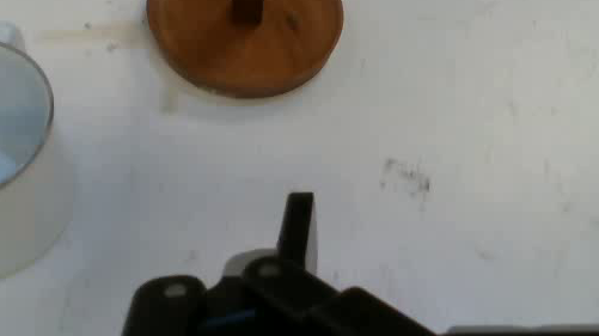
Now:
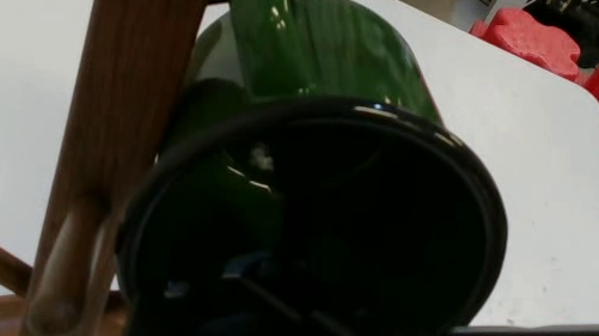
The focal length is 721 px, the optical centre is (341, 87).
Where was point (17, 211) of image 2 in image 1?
out of view
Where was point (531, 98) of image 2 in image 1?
out of view
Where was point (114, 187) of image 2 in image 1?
out of view
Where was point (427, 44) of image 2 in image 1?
out of view
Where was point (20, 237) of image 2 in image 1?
out of view
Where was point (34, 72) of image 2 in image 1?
out of view
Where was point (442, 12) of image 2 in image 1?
out of view
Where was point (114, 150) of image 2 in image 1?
out of view
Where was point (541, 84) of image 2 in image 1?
out of view
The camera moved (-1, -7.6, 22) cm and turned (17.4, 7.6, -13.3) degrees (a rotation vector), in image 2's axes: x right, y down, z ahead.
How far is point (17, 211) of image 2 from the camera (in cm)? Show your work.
Match in image 1: out of view, so can't triangulate
Depth by eye ≈ 42.5 cm
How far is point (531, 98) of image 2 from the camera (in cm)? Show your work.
Match in image 1: out of view, so can't triangulate
Depth by eye ≈ 73.4 cm
